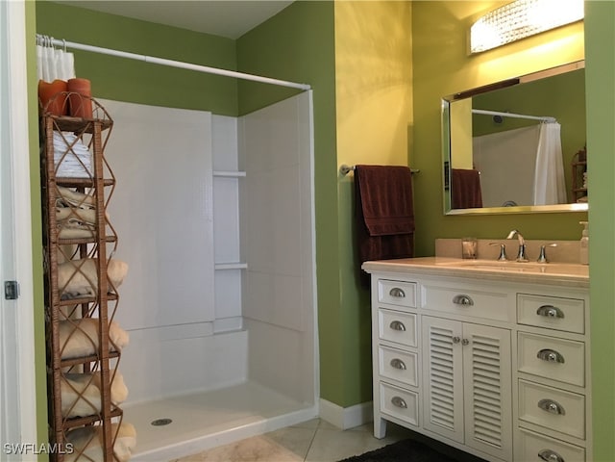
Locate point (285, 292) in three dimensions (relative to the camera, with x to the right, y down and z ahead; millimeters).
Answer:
(-127, 360, 3125)

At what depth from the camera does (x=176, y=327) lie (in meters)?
3.30

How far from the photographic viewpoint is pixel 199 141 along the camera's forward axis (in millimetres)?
3365

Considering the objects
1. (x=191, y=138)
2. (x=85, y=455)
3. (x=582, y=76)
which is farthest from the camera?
(x=191, y=138)

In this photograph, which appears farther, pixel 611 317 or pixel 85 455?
pixel 85 455

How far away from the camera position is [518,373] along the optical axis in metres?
1.98

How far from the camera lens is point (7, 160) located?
1.63m

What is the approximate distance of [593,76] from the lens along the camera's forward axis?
1.38m

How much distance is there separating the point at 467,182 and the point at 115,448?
2.01 metres

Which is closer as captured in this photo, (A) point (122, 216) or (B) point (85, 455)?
(B) point (85, 455)

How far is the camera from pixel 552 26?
92.0 inches

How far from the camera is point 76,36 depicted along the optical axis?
119 inches

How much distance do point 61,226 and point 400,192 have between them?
170 centimetres

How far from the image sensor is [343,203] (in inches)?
109

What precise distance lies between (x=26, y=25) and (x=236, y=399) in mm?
2295

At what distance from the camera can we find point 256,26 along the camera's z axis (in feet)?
10.9

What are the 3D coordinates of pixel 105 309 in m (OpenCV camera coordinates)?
(-0.71, 0.28, 1.87)

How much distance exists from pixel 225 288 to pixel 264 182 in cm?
78

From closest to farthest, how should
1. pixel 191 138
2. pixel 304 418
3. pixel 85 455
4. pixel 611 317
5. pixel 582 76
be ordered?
pixel 611 317, pixel 85 455, pixel 582 76, pixel 304 418, pixel 191 138

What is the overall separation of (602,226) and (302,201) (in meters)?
1.79

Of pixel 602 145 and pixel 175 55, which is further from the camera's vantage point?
pixel 175 55

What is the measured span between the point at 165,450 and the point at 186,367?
95 cm

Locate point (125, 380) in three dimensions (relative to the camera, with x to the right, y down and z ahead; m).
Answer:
(-1.07, 0.88, 3.11)
